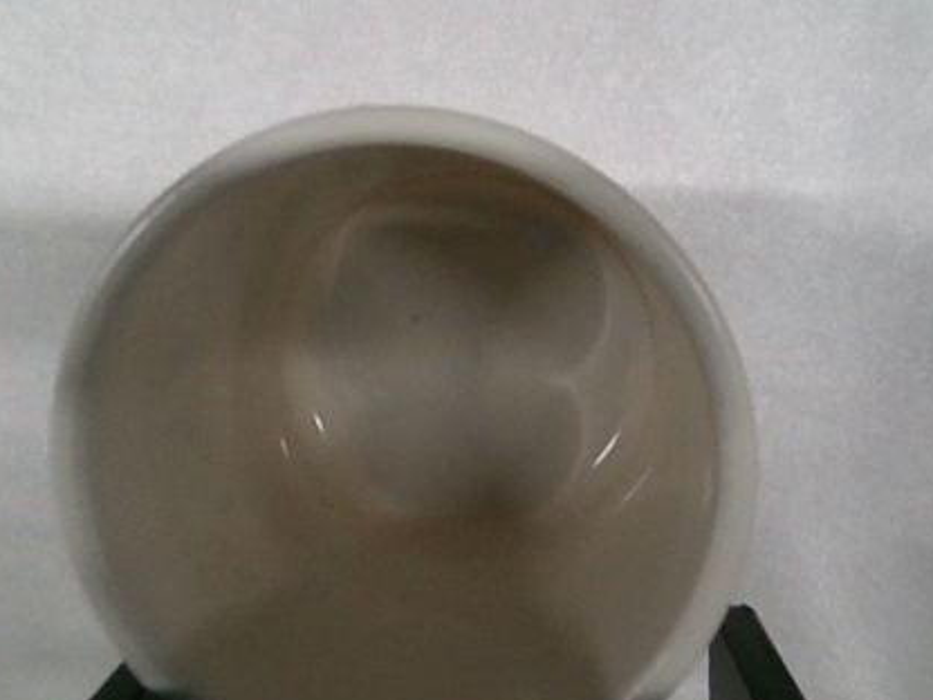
> If this photo were printed as a transparency, would the cloth at x=830, y=10 appear on the right or left when viewed face-up?
right
> Would a person facing the camera need to reach to their right to get the cloth at x=830, y=10?
no
